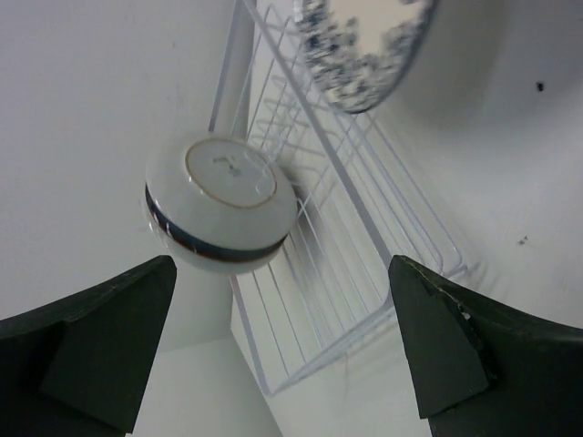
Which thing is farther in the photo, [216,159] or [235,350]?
[235,350]

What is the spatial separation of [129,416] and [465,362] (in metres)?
0.099

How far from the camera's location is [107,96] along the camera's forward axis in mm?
649

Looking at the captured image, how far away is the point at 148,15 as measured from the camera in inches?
24.68

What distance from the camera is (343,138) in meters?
0.431

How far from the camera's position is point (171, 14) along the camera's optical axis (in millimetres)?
641

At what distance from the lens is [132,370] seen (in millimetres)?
111

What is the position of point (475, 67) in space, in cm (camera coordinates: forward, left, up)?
(27.5, -14.2, 12.2)

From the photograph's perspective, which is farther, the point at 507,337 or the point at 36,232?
the point at 36,232

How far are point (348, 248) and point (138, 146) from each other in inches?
19.53

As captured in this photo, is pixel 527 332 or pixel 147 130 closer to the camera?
pixel 527 332

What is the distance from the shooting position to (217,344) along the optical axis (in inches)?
39.34

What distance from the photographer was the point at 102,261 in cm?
77.5

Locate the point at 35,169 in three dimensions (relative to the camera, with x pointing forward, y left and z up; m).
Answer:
(0.644, 0.472, 0.098)

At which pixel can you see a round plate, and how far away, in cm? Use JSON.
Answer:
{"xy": [220, 205], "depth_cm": 43.2}

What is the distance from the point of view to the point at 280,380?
676 mm

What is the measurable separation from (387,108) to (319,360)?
14.59 inches

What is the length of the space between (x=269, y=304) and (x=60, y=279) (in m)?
0.454
